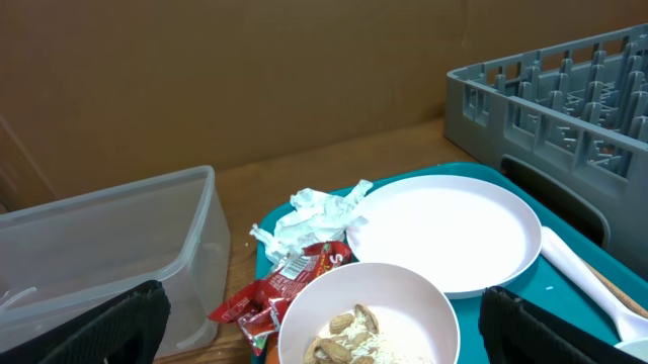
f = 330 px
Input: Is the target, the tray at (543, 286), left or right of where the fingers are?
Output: right
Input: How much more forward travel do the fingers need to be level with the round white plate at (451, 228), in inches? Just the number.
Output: 8.7
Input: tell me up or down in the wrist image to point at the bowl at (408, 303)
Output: down
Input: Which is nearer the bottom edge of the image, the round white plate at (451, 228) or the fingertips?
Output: the fingertips
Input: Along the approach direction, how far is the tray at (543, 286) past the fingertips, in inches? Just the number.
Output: 5.3
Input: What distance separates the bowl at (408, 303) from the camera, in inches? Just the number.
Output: 10.0
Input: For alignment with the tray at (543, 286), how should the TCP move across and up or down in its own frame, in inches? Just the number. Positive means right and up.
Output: 7.1, -4.9
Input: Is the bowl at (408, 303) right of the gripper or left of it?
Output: right
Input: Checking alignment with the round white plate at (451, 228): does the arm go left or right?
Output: right
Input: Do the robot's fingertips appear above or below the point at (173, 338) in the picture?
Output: above
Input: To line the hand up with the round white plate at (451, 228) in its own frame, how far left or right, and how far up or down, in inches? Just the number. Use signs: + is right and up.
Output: 5.3, -4.9
